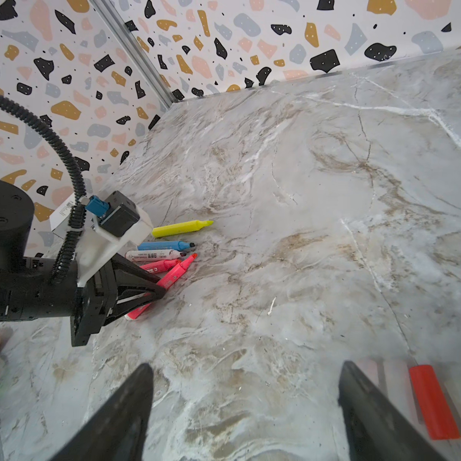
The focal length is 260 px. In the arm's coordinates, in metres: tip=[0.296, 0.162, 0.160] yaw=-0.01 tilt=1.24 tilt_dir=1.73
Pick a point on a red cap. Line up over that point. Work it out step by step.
Red cap: at (432, 401)
Going straight down, the gripper lands at: (335, 431)
Offset right in the picture ~ 0.068 m
Offset up in the picture ~ 0.010 m
Picture right, in the arm's axes = (cos(yaw), sin(yaw)) = (cos(-0.01), sin(-0.01)) = (1.000, -0.010)
Picture up, in the arm's axes = (-sin(yaw), cos(yaw)) = (0.010, 1.000)
Move = offset right * picture right + offset up * picture up = 0.068 * (1.000, -0.010) + 0.010 * (0.010, 1.000) = (0.068, 0.009) m
Goal = tip + move = (0.296, 0.162) + (0.068, 0.009) = (0.364, 0.171) m
Distance to move = sqrt(0.068**2 + 0.009**2) = 0.069 m
Already lined up (within 0.02 m)? 0.069 >= 0.02, so no
